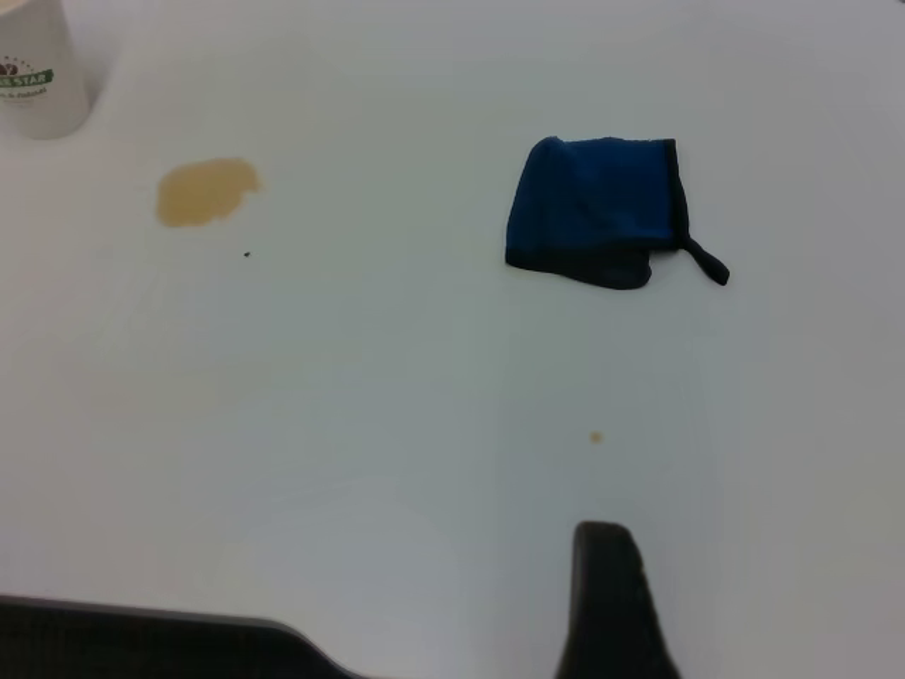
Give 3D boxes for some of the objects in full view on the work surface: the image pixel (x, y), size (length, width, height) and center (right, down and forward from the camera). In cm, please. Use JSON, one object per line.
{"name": "blue cloth", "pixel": [593, 211], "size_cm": [14.5, 12.6, 1.5], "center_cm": [10.8, -9.1, 60.6]}

